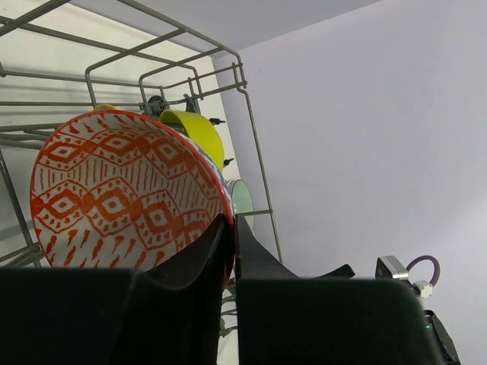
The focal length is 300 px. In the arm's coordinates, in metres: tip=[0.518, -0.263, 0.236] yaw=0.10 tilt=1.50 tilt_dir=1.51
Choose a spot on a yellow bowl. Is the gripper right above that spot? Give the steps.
Yellow bowl: pixel (200, 129)
Going straight down, the gripper lands at: (101, 240)
Offset right in the picture ~ 0.099 m
Offset up in the picture ~ 0.164 m
Picture right, in the arm's axes = (cos(yaw), sin(yaw)) = (cos(0.10), sin(0.10)) = (0.995, 0.100)
Picture up, in the arm's axes = (-sin(yaw), cos(yaw)) = (-0.100, 0.995)
Move = offset right * picture right + offset up * picture up = 0.099 * (0.995, 0.100) + 0.164 * (-0.100, 0.995) = (0.082, 0.173) m
Goal = tip + move = (0.518, -0.263) + (0.082, 0.173) = (0.600, -0.090) m
Distance to move = sqrt(0.082**2 + 0.173**2) = 0.191 m
Lined up (within 0.02 m)? 0.191 >= 0.02, so no
